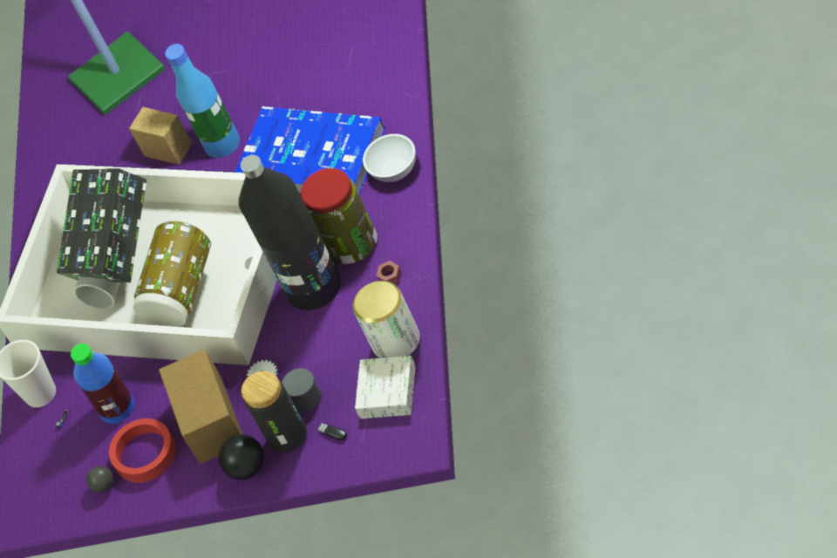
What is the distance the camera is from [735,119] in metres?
5.282

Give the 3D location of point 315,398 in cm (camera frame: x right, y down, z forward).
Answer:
(-15.2, 17.6, 400.6)

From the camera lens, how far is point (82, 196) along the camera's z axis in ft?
13.771

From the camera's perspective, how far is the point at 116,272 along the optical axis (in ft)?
13.660

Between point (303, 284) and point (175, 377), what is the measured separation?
9.35 inches

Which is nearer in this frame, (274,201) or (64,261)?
(274,201)

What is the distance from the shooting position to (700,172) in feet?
17.159

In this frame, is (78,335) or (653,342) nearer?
(78,335)

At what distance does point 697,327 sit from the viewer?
5025 mm

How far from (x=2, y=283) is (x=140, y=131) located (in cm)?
129.9

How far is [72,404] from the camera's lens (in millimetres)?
4140

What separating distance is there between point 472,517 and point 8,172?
1.407 meters

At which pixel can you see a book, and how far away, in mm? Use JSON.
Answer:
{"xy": [312, 143], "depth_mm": 4278}

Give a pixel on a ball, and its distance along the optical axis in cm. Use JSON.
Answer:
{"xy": [241, 457], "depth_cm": 392.5}

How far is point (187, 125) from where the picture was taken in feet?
14.469

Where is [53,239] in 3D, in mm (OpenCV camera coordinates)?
(-577, -63, 4311)

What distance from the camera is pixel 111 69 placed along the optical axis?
4491 millimetres

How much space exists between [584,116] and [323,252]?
1429mm

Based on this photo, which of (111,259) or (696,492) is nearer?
(111,259)
